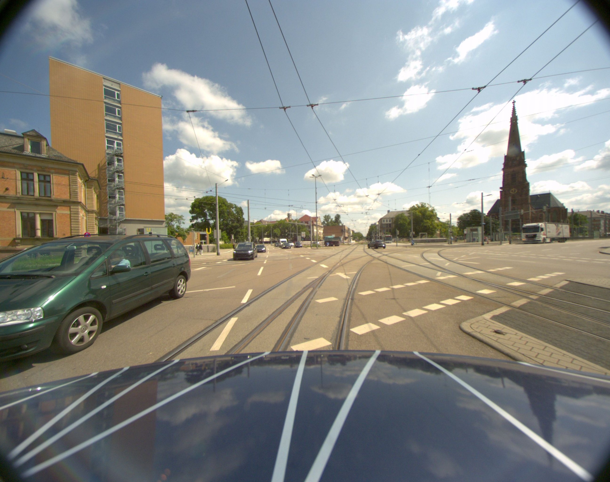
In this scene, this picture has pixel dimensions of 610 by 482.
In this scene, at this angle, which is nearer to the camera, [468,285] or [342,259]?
[468,285]

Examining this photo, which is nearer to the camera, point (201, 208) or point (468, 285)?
point (468, 285)

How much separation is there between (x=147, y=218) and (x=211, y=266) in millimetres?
47506

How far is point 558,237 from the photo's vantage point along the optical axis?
42570 millimetres

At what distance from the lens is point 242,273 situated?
11072mm

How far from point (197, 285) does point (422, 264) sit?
13.5 metres

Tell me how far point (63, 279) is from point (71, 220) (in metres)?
28.8

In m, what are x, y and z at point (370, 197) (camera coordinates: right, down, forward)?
(5.69, -4.11, 19.11)

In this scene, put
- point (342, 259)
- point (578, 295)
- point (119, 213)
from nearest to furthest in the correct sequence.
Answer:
point (578, 295) < point (342, 259) < point (119, 213)

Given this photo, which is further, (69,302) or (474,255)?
(474,255)

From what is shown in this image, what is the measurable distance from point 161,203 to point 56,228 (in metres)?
31.7

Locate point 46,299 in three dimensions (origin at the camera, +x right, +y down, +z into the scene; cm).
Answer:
(-350, 76, 289)

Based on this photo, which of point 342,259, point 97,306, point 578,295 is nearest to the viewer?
point 97,306

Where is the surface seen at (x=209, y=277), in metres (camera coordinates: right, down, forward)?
(-4.55, 1.61, 10.08)

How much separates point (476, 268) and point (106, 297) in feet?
50.6

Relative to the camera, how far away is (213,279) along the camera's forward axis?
9.52 m

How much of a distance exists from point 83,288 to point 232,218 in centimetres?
7936

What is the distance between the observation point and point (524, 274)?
9.79 metres

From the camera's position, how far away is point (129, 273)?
15.0 ft

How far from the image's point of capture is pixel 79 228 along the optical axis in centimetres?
2420

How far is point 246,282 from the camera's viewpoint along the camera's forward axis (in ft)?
29.2

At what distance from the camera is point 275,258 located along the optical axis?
69.5 feet

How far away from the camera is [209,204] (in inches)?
3126
